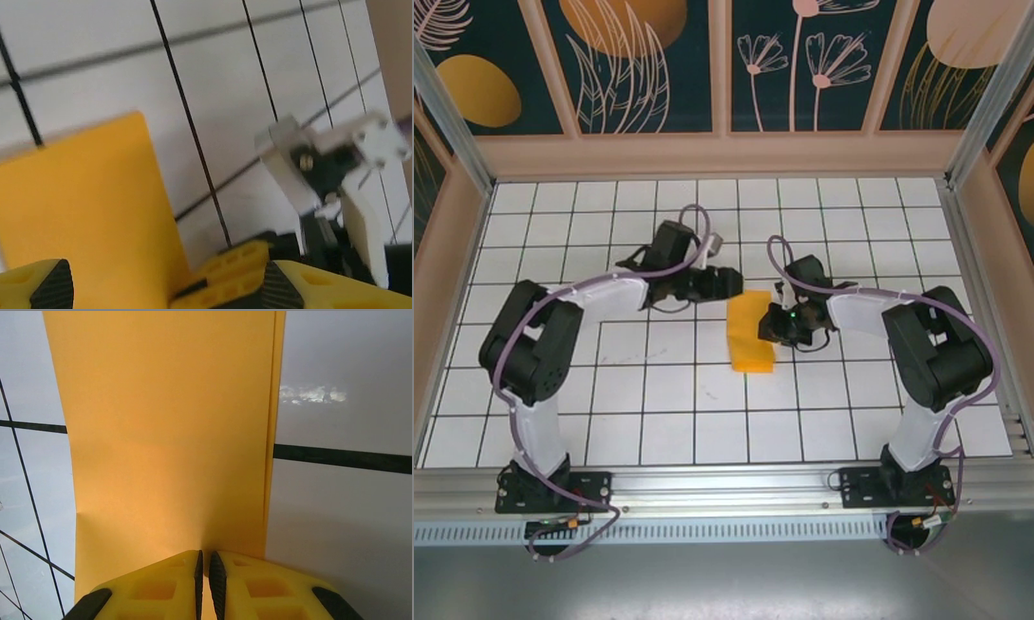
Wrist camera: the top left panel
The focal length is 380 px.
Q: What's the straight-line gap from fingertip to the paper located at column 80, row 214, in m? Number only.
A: 0.095
